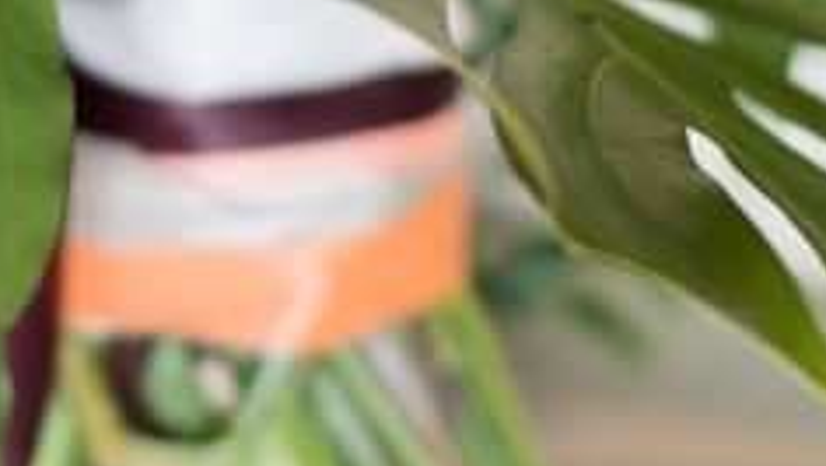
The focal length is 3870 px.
Prompt: what is distance of the burgundy ribbon located at x=257, y=113 to the camera
Tell me briefly.
Response: About 61.3 centimetres from the camera.

Prompt: what is distance of the point at x=155, y=169 to the camera
Tell me briefly.
Response: About 61.9 centimetres from the camera.

Prompt: what is distance of the point at x=355, y=247 to the camera
Tell me briefly.
Response: About 62.9 centimetres from the camera.

